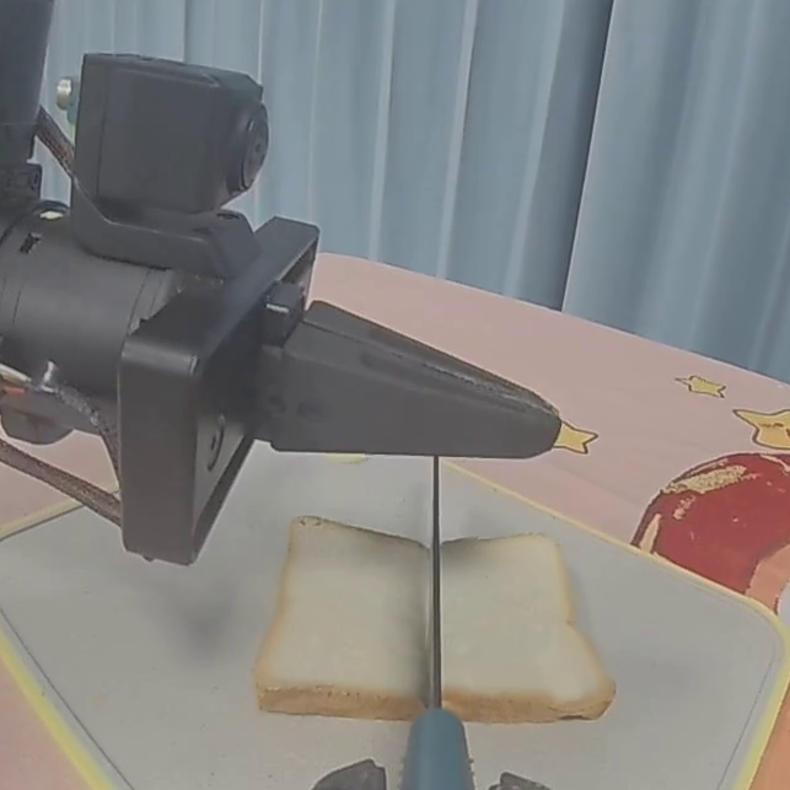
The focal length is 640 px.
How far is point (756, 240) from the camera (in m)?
0.87
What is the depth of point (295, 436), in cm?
15.5
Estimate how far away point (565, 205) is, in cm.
104.2
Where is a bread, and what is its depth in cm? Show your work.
Position in the image: (348, 645)
Edges: (273, 614), (588, 636)
Span in pixels = sqrt((588 - 273)**2 + (636 - 614)**2) = 316 px
True span ~ 9.2 cm
Depth = focal length * true span / span in pixels = 640 * 9.2 / 316 = 18.6 cm
